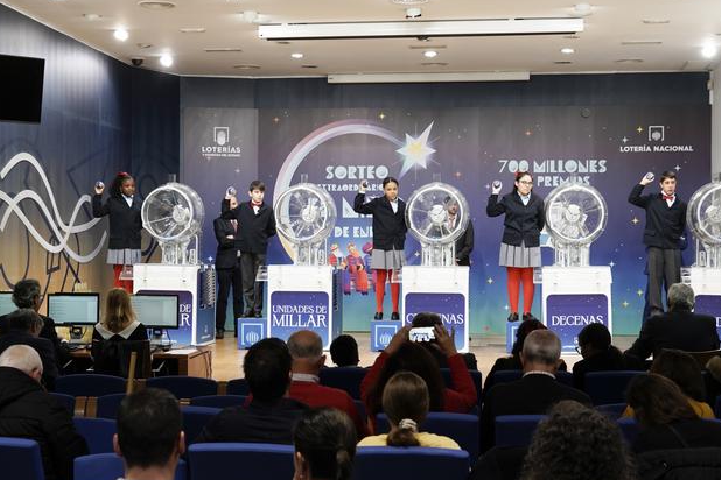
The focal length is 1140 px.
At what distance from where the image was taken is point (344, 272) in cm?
1515

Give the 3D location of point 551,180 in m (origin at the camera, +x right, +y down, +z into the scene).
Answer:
(2.49, -0.78, 14.90)

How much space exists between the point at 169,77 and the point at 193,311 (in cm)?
503

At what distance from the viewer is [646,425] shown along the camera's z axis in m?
3.64

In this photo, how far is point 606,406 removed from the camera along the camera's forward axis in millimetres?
4924

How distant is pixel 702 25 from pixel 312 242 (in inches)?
182

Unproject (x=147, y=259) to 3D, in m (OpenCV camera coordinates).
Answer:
(-2.77, 0.25, 14.78)

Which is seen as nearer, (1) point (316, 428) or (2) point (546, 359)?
(1) point (316, 428)

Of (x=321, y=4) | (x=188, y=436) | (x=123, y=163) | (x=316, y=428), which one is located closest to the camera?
(x=316, y=428)

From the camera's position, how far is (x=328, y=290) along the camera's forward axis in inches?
436

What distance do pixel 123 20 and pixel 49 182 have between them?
193cm

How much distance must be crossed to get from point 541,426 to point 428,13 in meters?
9.14

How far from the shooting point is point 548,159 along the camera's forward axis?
49.0 ft

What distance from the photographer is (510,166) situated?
1496 cm

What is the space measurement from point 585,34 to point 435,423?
871cm

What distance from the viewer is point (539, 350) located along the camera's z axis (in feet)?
15.8

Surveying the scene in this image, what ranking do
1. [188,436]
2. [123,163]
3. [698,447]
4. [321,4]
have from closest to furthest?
[698,447] → [188,436] → [321,4] → [123,163]

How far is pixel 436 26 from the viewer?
11.3 metres

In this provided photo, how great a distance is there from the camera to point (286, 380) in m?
4.01

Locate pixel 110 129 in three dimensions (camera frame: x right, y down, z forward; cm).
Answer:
(-311, -137, 1414)

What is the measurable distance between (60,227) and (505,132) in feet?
19.4

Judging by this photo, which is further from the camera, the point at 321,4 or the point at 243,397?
the point at 321,4

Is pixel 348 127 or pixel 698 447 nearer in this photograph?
pixel 698 447
